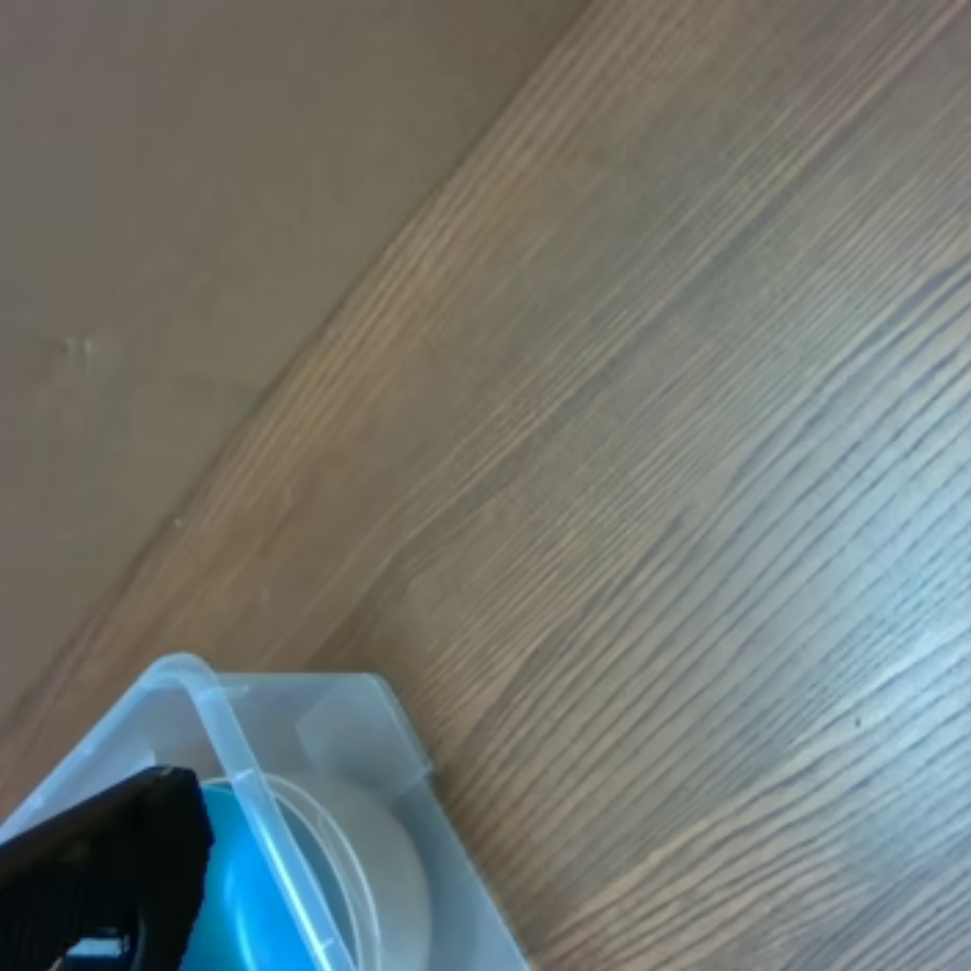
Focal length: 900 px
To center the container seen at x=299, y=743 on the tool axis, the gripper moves 17 cm to the left and 25 cm down.
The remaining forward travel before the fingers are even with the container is 30 cm.
